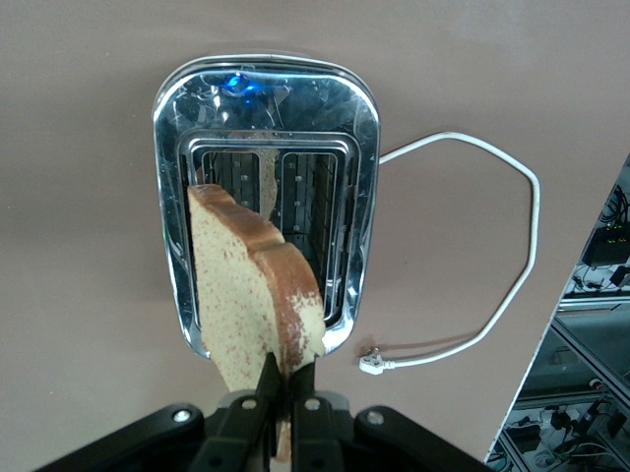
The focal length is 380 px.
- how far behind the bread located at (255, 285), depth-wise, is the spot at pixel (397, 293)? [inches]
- 15.9in.
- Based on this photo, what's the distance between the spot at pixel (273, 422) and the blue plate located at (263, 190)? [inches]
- No blue plate in view, so I can't say.
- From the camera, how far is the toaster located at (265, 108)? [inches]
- 9.3in.
